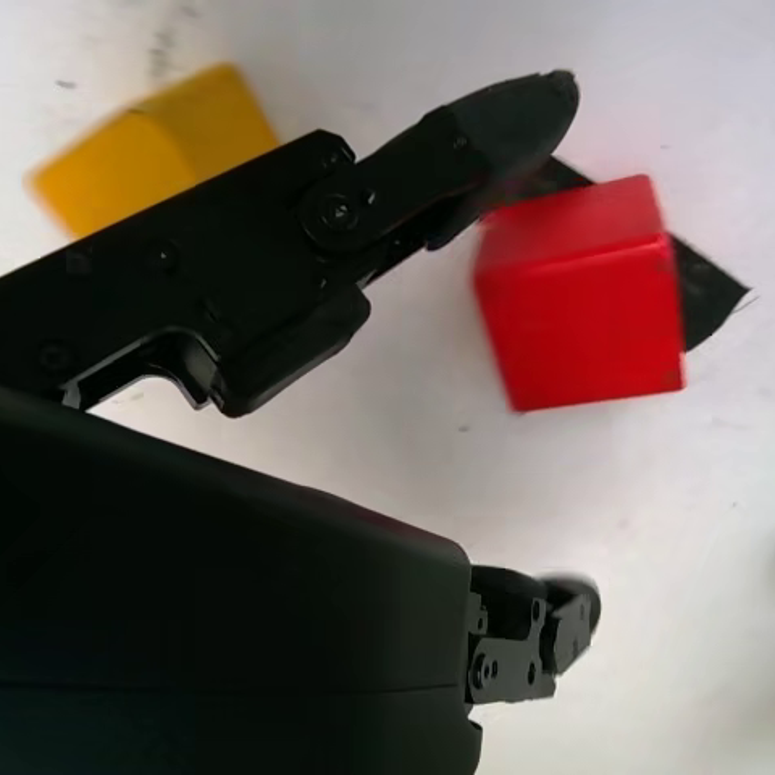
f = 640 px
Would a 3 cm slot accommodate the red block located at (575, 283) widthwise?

no

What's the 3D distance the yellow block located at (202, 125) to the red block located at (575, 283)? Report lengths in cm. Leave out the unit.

10.2

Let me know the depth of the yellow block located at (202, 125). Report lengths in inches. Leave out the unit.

6.3

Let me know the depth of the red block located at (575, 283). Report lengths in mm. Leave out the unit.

150

